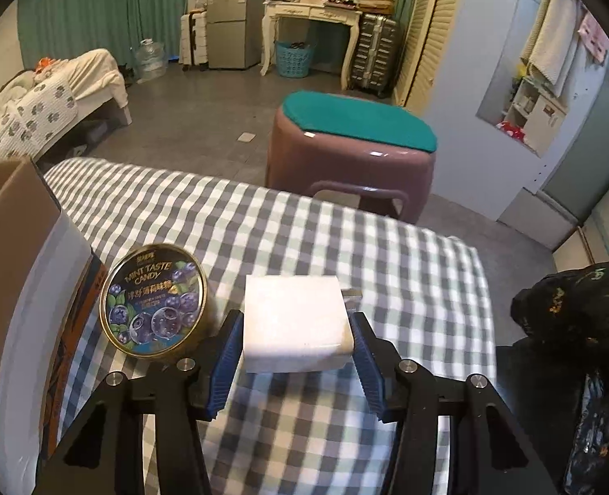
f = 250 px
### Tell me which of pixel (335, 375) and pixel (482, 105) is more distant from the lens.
pixel (482, 105)

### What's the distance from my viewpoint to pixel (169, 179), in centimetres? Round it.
around 21 centimeters

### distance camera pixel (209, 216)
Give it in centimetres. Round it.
around 19 centimeters

